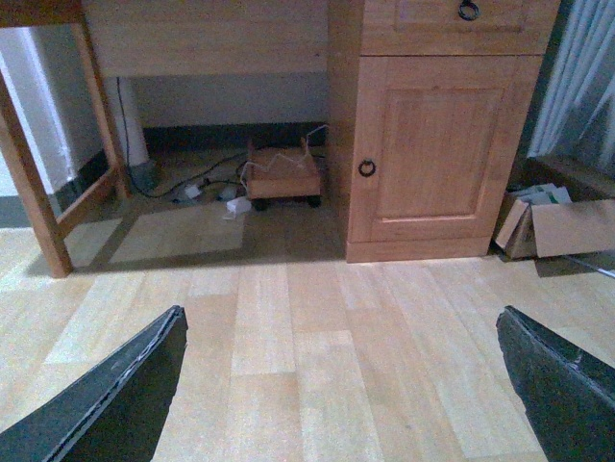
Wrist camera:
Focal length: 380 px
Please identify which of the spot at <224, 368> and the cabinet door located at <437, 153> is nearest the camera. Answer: spot at <224, 368>
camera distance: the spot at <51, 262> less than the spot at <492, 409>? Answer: No
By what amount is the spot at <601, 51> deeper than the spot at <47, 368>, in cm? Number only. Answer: 24.9
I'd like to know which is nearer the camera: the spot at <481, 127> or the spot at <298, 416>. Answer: spot at <298, 416>
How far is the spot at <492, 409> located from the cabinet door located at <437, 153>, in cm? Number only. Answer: 57.7
